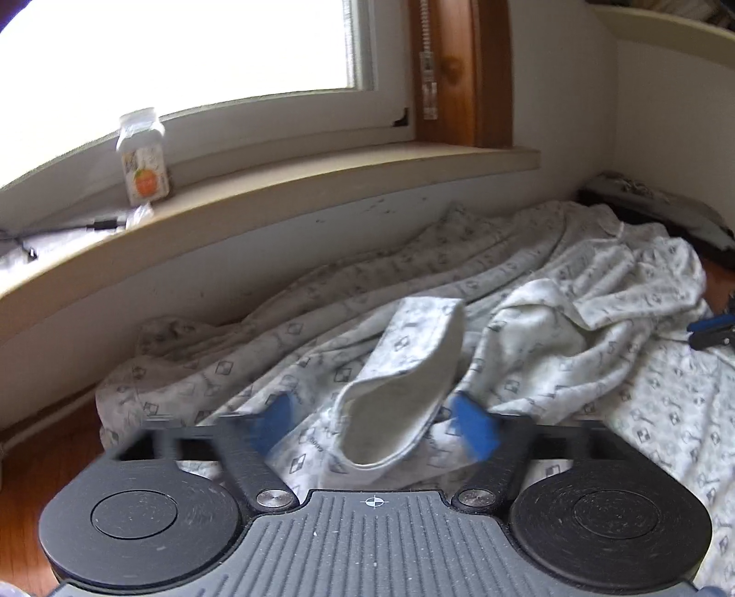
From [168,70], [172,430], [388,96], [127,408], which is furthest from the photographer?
[388,96]

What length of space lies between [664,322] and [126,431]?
41.9cm

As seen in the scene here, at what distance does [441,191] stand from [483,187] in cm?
7.6

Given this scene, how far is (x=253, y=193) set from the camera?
210 mm

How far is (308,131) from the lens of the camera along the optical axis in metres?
0.34

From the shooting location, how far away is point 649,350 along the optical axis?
8.20 inches

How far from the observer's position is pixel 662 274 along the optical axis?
0.961 ft

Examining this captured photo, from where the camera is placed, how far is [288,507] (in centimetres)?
5.9

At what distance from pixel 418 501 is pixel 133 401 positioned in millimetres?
184

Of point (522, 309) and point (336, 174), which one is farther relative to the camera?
point (336, 174)

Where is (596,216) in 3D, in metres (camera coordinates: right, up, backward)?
(0.343, 0.150, -0.445)

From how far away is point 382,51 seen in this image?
1.113 ft

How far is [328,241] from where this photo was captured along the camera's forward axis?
1.005 feet

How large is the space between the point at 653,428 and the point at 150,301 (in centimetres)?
36.0

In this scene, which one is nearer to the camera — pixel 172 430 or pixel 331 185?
pixel 172 430

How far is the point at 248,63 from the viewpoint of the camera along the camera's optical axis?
0.941 ft

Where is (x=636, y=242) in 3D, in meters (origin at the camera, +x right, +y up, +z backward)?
(0.356, 0.097, -0.367)
